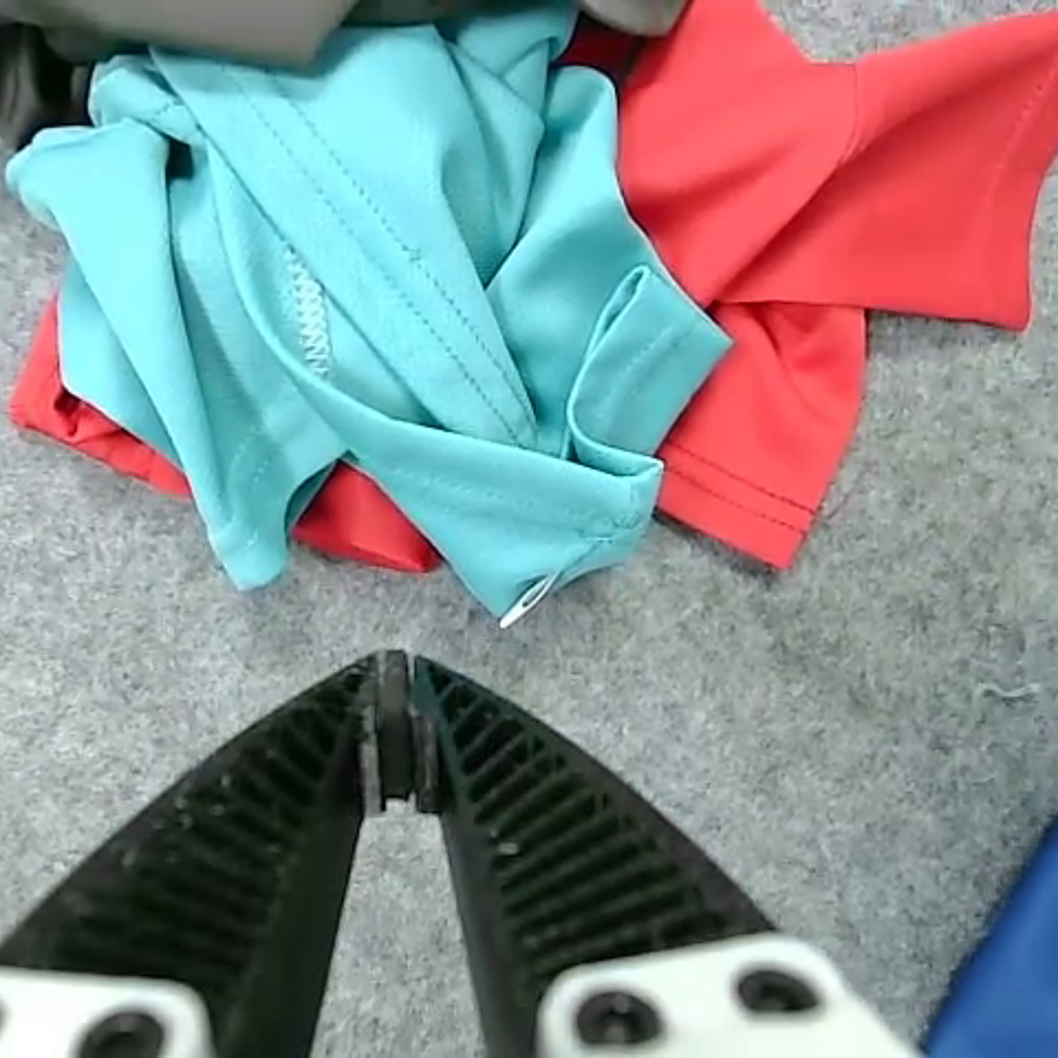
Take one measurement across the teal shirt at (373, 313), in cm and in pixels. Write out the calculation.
Physical size ≈ 12.6 cm
Edge pixels: (262, 69), (509, 611)
Apparent size = √((509 - 262)² + (611 - 69)²) = 596 px
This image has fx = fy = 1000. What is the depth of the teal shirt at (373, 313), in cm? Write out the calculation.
Distance = focal length × physical size / apparent size = 1000 × 12.6 / 596 = 21.1 cm
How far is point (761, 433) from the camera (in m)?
0.263
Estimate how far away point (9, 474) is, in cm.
26.3
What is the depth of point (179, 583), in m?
0.265
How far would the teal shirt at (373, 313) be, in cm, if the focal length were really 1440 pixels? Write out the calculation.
Distance = focal length × physical size / apparent size = 1440 × 12.6 / 596 = 30.4 cm
